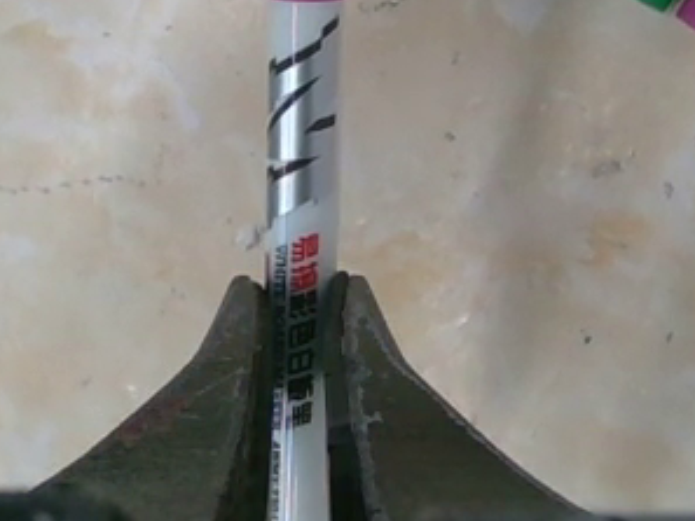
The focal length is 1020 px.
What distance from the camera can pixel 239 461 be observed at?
3.32 inches

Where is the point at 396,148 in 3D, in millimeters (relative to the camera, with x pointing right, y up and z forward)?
(11, 26, 230)

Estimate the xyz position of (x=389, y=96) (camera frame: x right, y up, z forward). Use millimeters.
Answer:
(10, 38, 229)

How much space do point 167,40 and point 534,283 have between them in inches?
4.23

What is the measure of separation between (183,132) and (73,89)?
0.035 m

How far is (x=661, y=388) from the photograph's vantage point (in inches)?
8.48

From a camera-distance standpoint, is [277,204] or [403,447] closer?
[403,447]

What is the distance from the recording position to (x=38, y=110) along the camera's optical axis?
26.4 centimetres

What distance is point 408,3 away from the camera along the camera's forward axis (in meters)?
0.225

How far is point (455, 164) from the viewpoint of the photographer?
0.226 m

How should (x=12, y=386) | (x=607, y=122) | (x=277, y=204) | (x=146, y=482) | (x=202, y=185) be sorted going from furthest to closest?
(x=12, y=386) > (x=202, y=185) > (x=607, y=122) > (x=277, y=204) > (x=146, y=482)

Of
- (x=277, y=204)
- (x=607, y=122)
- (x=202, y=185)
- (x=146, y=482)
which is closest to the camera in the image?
(x=146, y=482)

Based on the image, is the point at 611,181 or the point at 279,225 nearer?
the point at 279,225

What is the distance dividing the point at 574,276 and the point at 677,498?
0.050 metres

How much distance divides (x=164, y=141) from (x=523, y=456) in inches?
4.47

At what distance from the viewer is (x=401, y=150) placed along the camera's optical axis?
230 millimetres

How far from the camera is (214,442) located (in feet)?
0.288

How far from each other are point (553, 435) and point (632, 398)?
0.75 inches

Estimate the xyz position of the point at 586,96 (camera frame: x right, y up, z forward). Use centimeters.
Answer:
(5.1, 3.5, 21.4)

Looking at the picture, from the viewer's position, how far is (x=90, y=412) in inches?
10.52

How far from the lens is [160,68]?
0.818ft

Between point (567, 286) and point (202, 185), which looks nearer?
point (567, 286)

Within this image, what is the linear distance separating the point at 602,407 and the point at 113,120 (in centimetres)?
13.7
